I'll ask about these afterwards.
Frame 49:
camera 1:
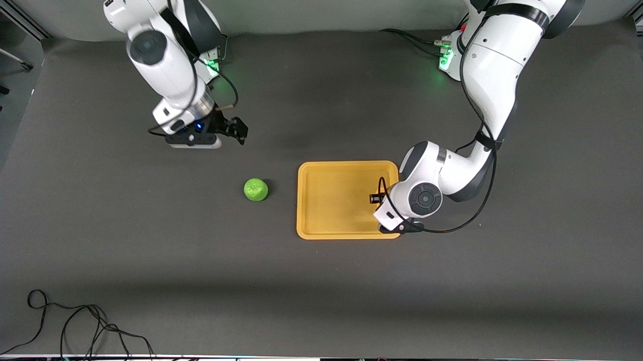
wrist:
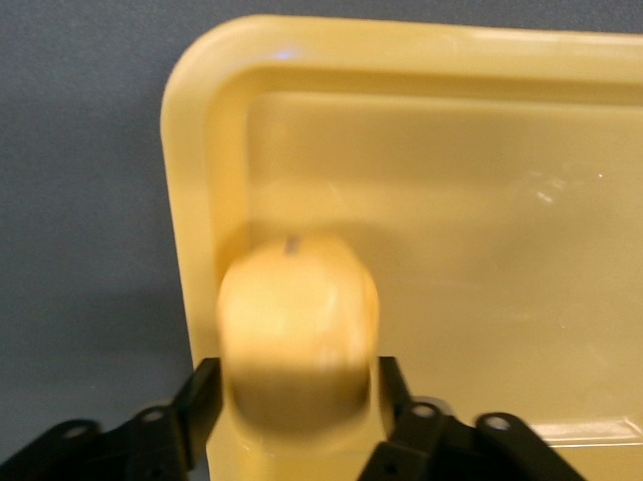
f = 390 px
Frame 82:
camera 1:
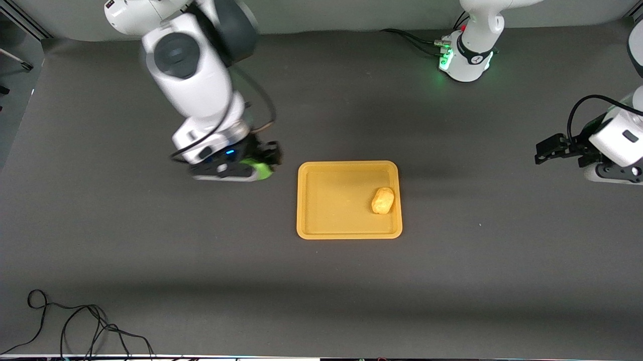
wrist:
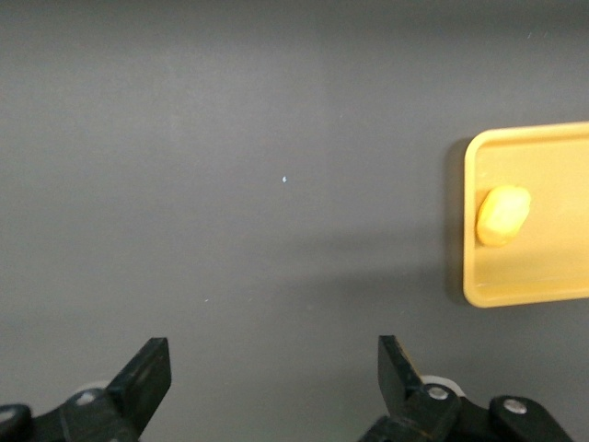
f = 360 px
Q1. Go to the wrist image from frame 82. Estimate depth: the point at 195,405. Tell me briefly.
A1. 580 mm or so.

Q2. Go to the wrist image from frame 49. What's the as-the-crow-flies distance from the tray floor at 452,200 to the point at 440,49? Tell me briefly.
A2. roughly 66 mm

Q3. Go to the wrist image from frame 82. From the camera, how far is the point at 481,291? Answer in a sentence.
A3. It's 554 mm away.

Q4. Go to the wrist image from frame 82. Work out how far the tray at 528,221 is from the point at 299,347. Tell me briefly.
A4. ~408 mm

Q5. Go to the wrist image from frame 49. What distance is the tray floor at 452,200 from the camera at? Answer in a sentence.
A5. It's roughly 175 mm from the lens.

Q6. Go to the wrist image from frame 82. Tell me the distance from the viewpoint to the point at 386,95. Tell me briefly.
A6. Estimated at 508 mm.

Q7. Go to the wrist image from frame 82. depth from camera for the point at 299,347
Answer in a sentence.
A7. I'd say 570 mm.

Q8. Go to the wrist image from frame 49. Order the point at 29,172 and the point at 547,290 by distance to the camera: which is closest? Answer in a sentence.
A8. It's the point at 29,172.

